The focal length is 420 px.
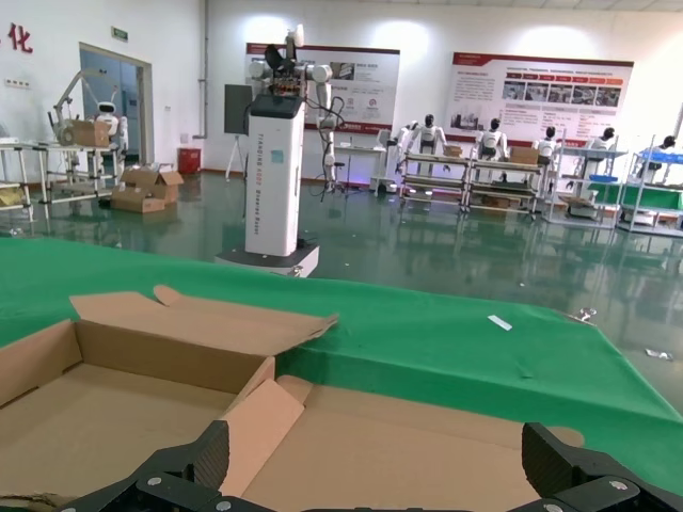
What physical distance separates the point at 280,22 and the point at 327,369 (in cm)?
686.7

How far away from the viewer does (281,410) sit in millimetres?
401

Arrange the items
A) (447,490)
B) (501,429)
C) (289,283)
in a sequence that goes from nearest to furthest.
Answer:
(447,490) < (501,429) < (289,283)

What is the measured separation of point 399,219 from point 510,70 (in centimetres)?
288.2

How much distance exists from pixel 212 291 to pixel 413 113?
609.9cm

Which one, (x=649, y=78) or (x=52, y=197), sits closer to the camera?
(x=52, y=197)

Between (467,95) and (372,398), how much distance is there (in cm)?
642.5

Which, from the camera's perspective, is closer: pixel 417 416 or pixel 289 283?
pixel 417 416

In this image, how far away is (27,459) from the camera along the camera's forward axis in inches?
13.58

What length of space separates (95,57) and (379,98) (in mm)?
3853

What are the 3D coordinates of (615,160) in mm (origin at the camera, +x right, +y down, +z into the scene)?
(3680, -1330, 5612)

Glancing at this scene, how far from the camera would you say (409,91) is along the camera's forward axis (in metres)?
6.20

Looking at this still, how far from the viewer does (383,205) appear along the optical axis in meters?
5.76

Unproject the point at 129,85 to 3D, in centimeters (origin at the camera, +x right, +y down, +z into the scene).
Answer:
(-303.0, -244.6, 586.0)

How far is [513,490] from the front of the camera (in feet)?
1.15

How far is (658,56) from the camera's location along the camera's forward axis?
219.08 inches

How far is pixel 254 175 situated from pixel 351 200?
353.3 centimetres

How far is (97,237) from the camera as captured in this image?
3.65 m

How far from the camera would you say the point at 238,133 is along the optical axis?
21.710 feet

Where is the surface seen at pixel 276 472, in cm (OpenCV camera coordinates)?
(-5.5, 17.5, 34.1)

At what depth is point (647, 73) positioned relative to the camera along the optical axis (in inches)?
221.53

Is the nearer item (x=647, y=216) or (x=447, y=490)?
(x=447, y=490)

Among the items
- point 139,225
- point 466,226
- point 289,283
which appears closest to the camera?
point 289,283
